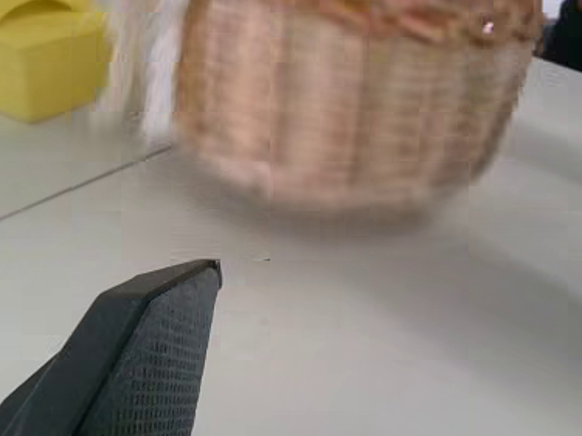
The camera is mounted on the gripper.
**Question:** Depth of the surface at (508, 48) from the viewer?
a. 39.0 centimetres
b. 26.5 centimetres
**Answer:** b. 26.5 centimetres

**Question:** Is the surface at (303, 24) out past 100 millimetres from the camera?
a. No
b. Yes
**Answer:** b. Yes

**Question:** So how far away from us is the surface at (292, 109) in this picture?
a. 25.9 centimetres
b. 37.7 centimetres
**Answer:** a. 25.9 centimetres

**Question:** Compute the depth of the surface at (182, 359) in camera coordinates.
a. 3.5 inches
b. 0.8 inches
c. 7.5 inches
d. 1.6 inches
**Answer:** a. 3.5 inches

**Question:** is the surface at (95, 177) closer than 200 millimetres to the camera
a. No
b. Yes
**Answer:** a. No

